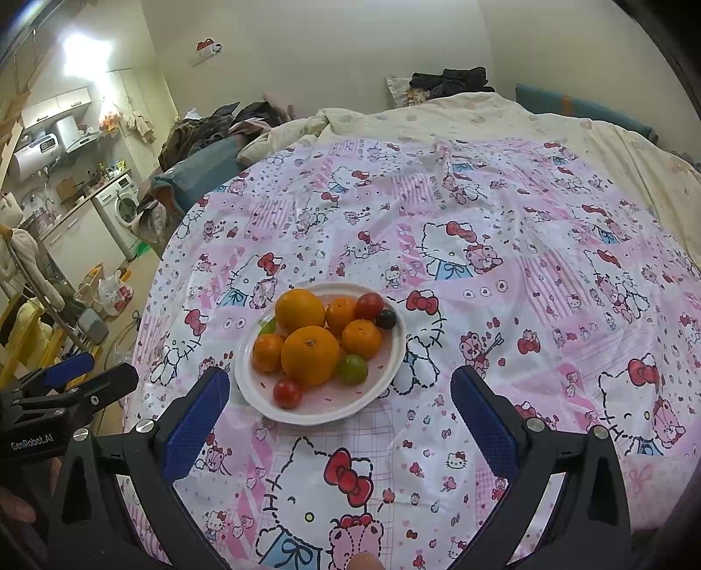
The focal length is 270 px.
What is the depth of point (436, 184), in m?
0.491
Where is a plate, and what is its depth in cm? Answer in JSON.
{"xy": [327, 402], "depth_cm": 25.9}
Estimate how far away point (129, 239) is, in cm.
204.3
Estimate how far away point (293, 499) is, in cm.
18.6
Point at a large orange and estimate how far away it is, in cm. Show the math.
Pixel: (310, 359)
Endpoints: (300, 383), (320, 326)
Apparent size = √((320 − 300)² + (383 − 326)²) = 60 px
Physical size ≈ 6.2 cm
Depth = focal length × physical size / apparent size = 270 × 6.2 / 60 = 27.9 cm
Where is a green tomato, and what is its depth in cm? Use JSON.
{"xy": [351, 368], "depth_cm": 26.3}
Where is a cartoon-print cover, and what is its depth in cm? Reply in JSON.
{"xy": [517, 264], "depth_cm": 29.5}
